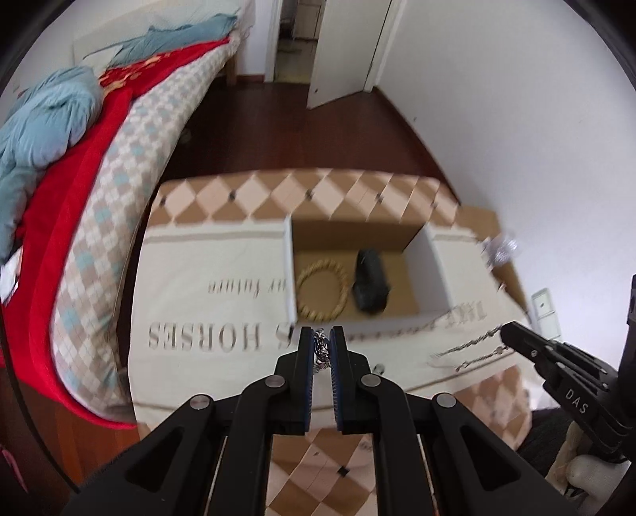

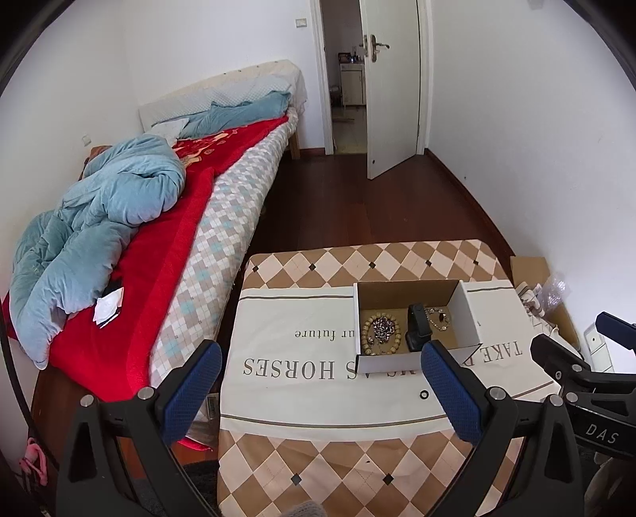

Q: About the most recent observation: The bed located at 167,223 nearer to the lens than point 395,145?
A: Yep.
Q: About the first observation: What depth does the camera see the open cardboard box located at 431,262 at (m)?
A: The depth is 0.280 meters.
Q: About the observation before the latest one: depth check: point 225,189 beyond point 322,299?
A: Yep.
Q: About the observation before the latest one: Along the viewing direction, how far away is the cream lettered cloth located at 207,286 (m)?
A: About 0.280 meters.
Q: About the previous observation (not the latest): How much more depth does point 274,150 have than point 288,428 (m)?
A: The gap is 1.031 meters.
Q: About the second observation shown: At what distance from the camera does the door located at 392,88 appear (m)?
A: Close to 1.305 meters.
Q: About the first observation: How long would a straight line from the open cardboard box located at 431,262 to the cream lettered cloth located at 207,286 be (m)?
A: They're about 0.280 meters apart.
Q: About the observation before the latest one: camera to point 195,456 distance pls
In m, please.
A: Roughly 0.044 meters.
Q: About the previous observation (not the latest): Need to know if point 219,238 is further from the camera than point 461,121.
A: Nope.
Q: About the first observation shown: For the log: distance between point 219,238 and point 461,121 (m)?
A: About 1.256 meters apart.
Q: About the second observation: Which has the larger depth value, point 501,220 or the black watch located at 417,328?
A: That's point 501,220.
